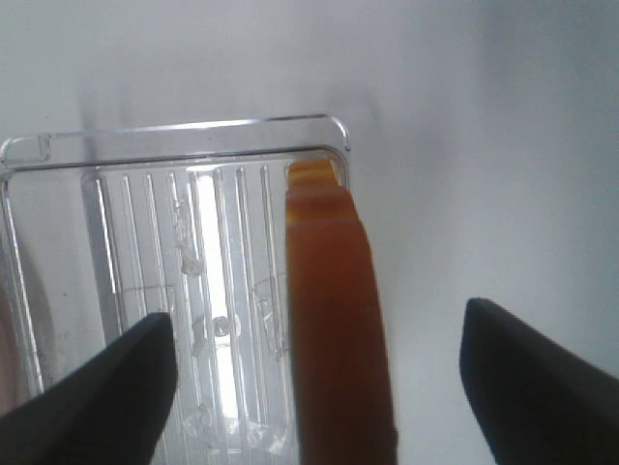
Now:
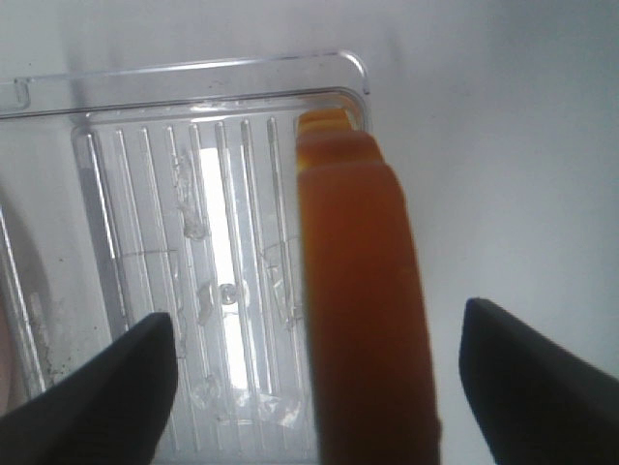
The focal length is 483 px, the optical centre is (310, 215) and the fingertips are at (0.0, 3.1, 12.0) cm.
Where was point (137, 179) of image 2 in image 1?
[140, 220]
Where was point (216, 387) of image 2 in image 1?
[207, 415]
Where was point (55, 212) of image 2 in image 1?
[63, 250]
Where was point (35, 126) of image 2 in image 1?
[50, 174]
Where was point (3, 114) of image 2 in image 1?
[27, 166]
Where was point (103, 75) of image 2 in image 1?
[115, 131]
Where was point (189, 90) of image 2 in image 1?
[190, 144]
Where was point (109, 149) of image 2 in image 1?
[115, 193]
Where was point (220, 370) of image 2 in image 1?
[211, 399]
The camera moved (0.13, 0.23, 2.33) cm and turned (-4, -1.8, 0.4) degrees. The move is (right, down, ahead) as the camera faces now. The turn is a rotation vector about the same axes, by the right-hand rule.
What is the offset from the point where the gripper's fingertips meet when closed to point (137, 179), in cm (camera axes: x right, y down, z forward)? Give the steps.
Match in image 1: (140, 220)
Lens distortion: small
Corrected for the turn = (140, 220) rotated by (4, 1.8, -0.4) degrees = (157, 187)
Disparity in x = 157 − 137 = 20 px
Pixels from centre = 157 − 310 = -153 px
Depth = (focal length × move right − pixels from centre × move ahead) ÷ disparity = (483 × 0.13 − (-153) × 2.33) ÷ 20 = (62.79 − (-356.49)) ÷ 20 = 419.28 ÷ 20 = 21.0 cm
Right of the camera = (x − centre x) × depth ÷ focal length = (137 − 310) × 21.0 ÷ 483 = -7.5 cm
Down from the camera = (y − centre y) × depth ÷ focal length = (179 − 215) × 21.0 ÷ 483 = -1.6 cm
From the fingertips = (right, down, depth) − fingertips = (-7.5, -1.6, 21.0) − (0.0, 3.1, 12.0) = (-7.5, -4.7, 9.0) cm
Between the fingers? no
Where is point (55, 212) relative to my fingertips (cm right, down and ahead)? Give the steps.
Match in image 1: (63, 250)
Lens distortion: small
Corrected for the turn = (63, 250) rotated by (4, 1.8, -0.4) degrees = (83, 218)
Disparity in x = 83 − 55 = 28 px
Pixels from centre = 83 − 310 = -227 px
Depth = (focal length × move right − pixels from centre × move ahead) ÷ disparity = (483 × 0.13 − (-227) × 2.33) ÷ 28 = (62.79 − (-528.91)) ÷ 28 = 591.7 ÷ 28 = 21.1 cm
Right of the camera = (x − centre x) × depth ÷ focal length = (55 − 310) × 21.1 ÷ 483 = -11.1 cm
Down from the camera = (y − centre y) × depth ÷ focal length = (212 − 215) × 21.1 ÷ 483 = -0.1 cm
From the fingertips = (right, down, depth) − fingertips = (-11.1, -0.1, 21.1) − (0.0, 3.1, 12.0) = (-11.1, -3.2, 9.1) cm
Between the fingers? no
